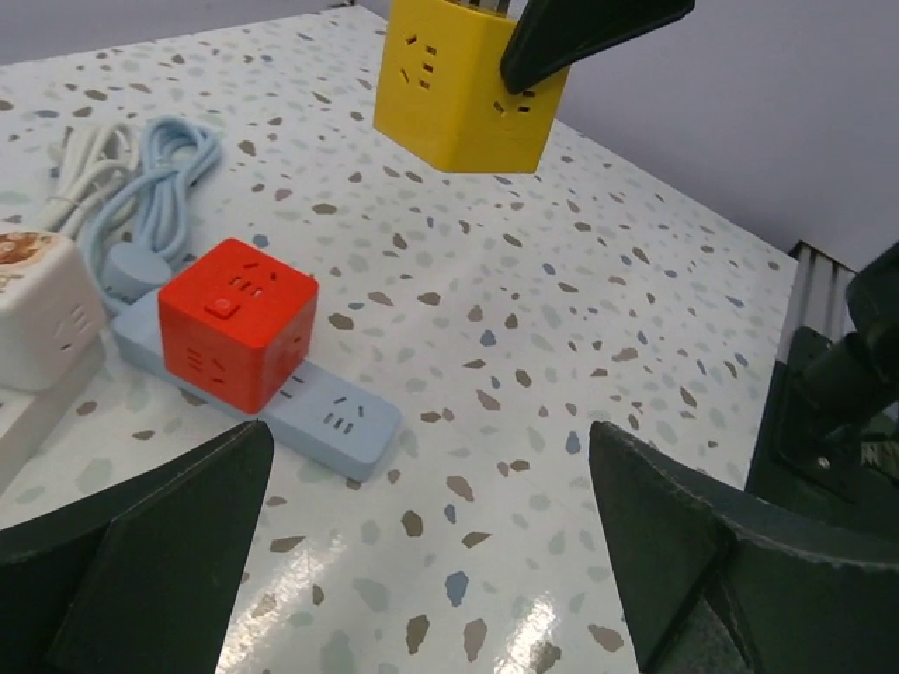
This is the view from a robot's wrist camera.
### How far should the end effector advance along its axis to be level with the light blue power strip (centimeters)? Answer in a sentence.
The forward offset of the light blue power strip from the gripper's fingertips along the gripper's pointing direction is 9.7 cm.

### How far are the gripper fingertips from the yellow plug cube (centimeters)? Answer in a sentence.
Distance from the claw tips to the yellow plug cube is estimated at 13.2 cm.

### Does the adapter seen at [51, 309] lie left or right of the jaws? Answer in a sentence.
For alignment with the adapter seen at [51, 309], the direction of travel is left.

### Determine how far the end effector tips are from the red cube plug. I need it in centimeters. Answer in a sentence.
The distance separating the red cube plug from the fingertips is 16.1 cm.

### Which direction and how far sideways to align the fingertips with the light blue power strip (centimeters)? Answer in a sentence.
The side-to-side move that centers the gripper on the light blue power strip is 7.0 cm left.

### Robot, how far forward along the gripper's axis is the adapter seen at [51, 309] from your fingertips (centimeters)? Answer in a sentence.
The approach depth from the fingertips to the adapter seen at [51, 309] is about 9.9 cm.

